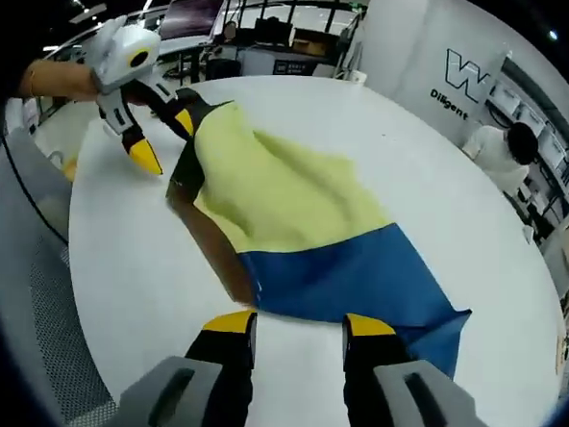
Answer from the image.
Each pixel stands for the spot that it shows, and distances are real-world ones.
dist the point at x=272, y=292 to the point at x=433, y=79: 275.1 centimeters
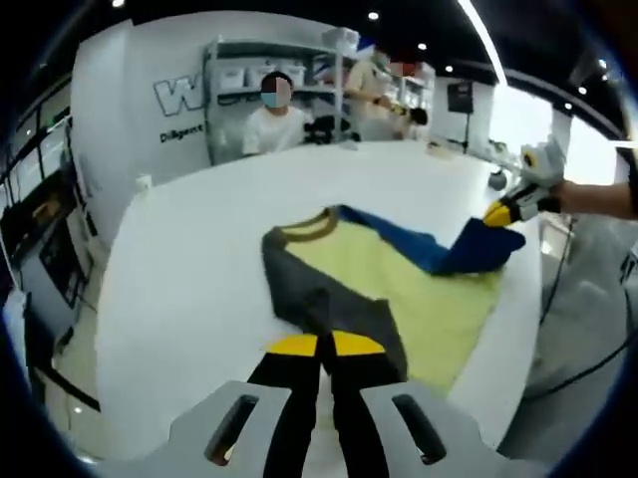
dist the point at x=219, y=75 to the point at x=253, y=267: 211.2 centimeters
